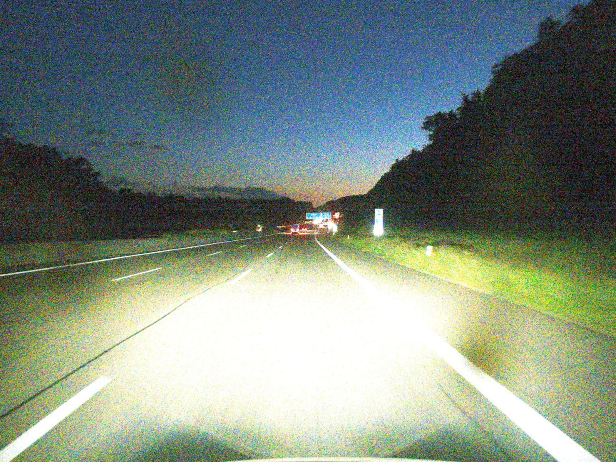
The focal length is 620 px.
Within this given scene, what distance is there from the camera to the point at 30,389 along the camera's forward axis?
19.7ft

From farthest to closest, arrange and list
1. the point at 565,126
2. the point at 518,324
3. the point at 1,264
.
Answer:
1. the point at 565,126
2. the point at 1,264
3. the point at 518,324

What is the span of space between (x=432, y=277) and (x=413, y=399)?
16046mm

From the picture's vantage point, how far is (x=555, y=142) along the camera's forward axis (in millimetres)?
35423

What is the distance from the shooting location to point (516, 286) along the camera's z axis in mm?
15068

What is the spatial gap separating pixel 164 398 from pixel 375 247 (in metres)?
40.9

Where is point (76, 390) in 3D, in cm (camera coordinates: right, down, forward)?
(-223, 146, 603)

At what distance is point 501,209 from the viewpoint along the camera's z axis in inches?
1175

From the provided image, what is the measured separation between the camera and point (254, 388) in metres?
6.15

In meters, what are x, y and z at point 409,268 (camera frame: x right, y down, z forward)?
(4.40, 1.56, 26.78)

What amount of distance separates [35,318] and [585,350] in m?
8.75

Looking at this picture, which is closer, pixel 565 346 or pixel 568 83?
pixel 565 346

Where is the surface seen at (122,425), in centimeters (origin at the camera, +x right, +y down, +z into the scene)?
(-148, 148, 499)

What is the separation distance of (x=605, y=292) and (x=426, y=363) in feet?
19.2

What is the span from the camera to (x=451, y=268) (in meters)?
20.8

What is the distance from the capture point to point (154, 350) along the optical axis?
316 inches

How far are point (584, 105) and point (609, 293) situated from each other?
2116 cm

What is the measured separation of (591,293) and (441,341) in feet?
14.3

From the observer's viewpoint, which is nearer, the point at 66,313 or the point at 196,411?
the point at 196,411

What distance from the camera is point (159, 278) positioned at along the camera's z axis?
1967cm

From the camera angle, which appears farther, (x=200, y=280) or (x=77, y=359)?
(x=200, y=280)

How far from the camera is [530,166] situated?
39.3 meters

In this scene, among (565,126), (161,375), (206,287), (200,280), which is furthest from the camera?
(565,126)
